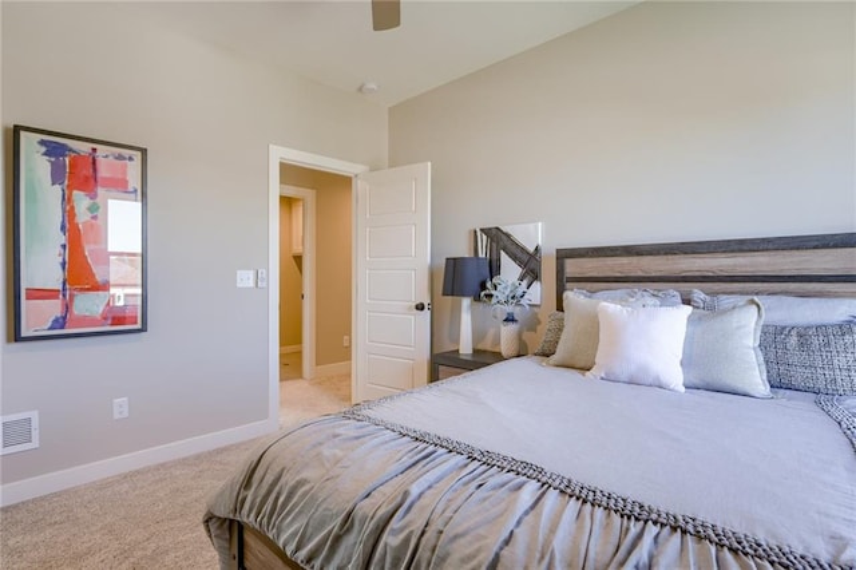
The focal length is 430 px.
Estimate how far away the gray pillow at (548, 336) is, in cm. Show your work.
Opposite edges: (561, 311), (542, 356)
True size ≈ 28.6 cm
Size in the image = √((561 - 542)² + (356 - 311)²) = 49 px
Depth = focal length × true size / size in the image = 430 × 28.6 / 49 = 251.0 cm
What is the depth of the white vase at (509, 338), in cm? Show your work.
Opposite edges: (510, 322), (510, 358)
True size ≈ 25.2 cm
Size in the image = 358 - 322 = 36 px
Depth = focal length × true size / size in the image = 430 × 25.2 / 36 = 301.0 cm
